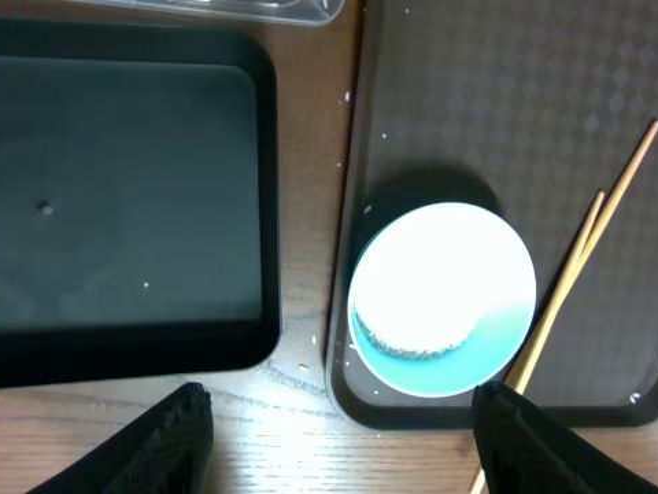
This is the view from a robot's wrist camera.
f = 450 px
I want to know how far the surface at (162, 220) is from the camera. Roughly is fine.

about 27 centimetres

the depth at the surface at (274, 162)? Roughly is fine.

about 26 centimetres

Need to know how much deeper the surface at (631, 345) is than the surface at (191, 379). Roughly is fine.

about 5 centimetres

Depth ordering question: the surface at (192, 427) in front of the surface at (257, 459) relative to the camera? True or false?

true

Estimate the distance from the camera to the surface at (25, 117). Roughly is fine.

about 25 centimetres

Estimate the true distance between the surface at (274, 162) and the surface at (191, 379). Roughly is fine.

about 16 centimetres

